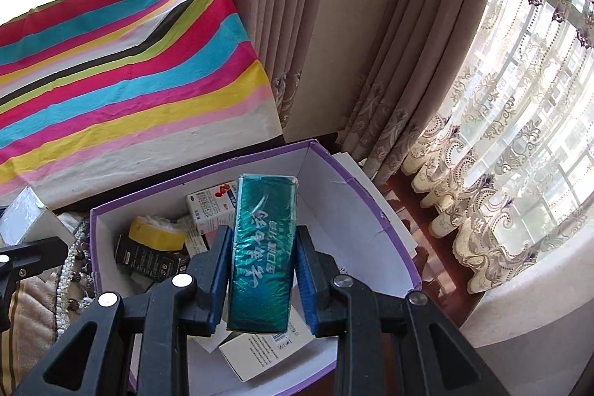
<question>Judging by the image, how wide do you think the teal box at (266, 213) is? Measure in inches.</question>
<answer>1.0</answer>
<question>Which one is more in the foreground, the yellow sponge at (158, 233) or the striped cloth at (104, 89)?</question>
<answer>yellow sponge</answer>
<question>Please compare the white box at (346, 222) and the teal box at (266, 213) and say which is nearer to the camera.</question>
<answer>teal box</answer>
